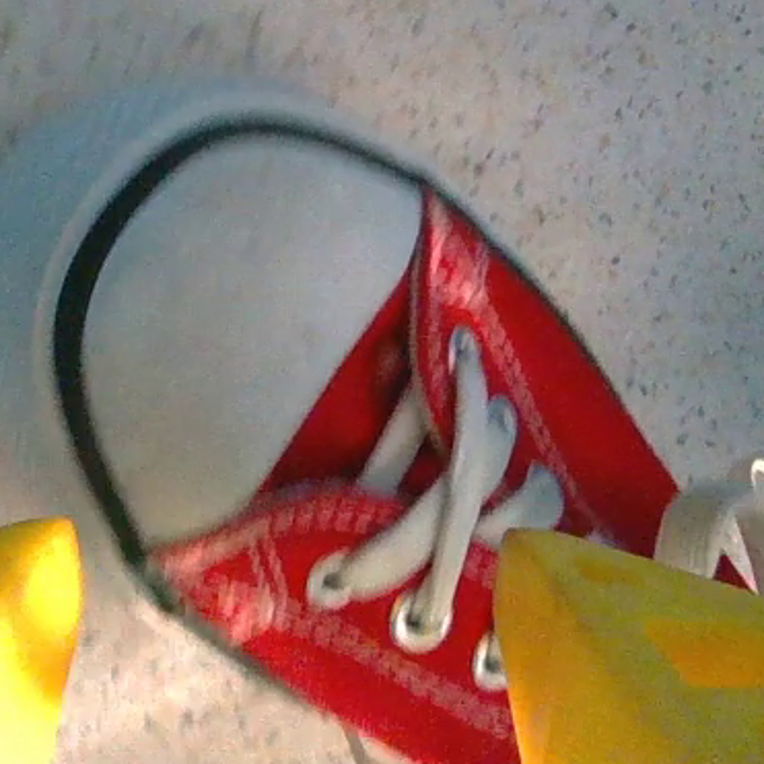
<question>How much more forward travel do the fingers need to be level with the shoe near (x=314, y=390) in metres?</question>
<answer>0.030 m</answer>
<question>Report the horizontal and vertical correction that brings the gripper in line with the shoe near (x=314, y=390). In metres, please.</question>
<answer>0.004 m right / 0.004 m up</answer>
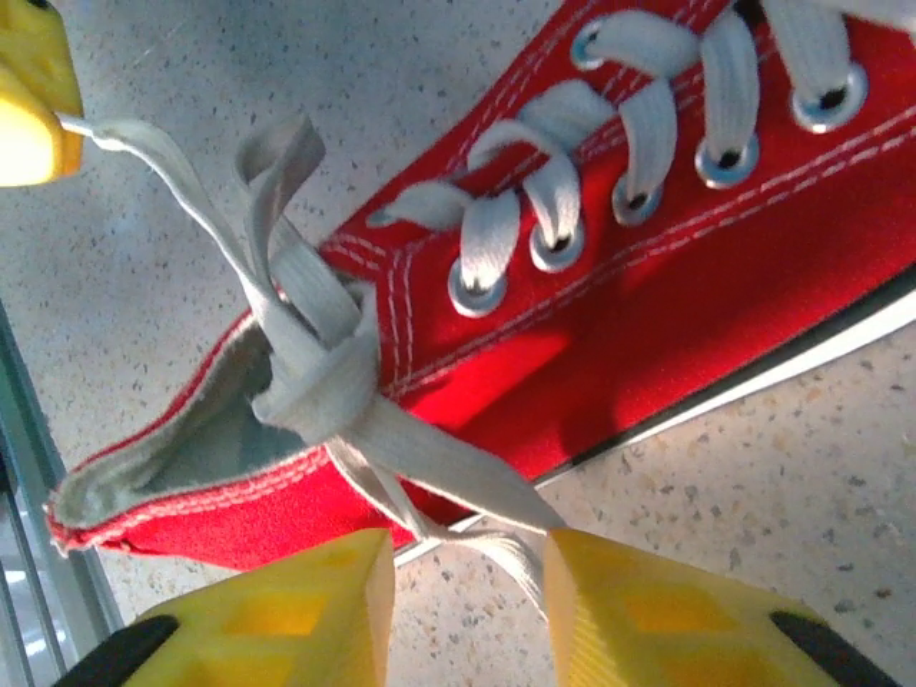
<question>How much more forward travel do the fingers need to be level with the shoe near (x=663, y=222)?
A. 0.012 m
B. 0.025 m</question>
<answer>B</answer>
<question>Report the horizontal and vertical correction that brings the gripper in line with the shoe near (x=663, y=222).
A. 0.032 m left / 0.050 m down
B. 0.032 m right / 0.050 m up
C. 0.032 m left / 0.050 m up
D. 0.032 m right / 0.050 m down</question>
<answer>B</answer>
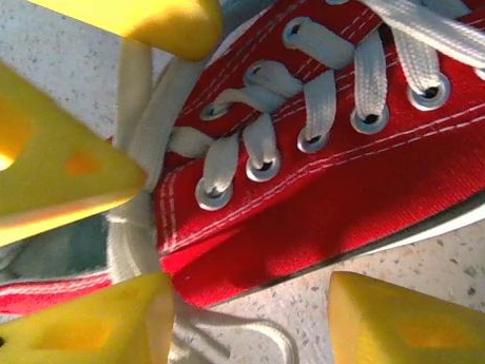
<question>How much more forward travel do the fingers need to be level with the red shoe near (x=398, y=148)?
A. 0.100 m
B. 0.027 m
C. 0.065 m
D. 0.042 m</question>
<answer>B</answer>
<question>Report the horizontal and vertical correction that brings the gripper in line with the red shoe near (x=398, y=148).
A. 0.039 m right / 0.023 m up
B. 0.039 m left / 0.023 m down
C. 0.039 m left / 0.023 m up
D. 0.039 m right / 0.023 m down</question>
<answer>A</answer>
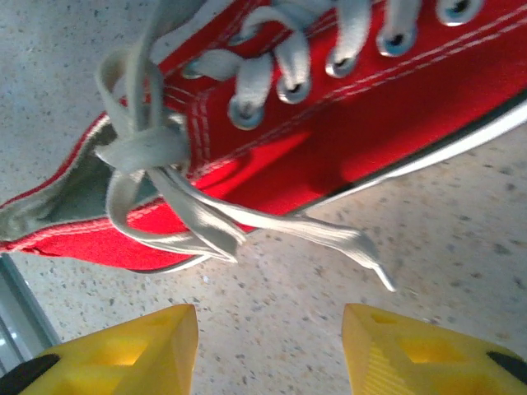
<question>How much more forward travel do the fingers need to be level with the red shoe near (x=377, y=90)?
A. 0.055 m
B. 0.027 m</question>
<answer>B</answer>
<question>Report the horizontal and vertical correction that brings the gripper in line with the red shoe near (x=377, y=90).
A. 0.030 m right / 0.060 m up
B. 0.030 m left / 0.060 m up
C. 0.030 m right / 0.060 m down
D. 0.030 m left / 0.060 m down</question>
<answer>A</answer>
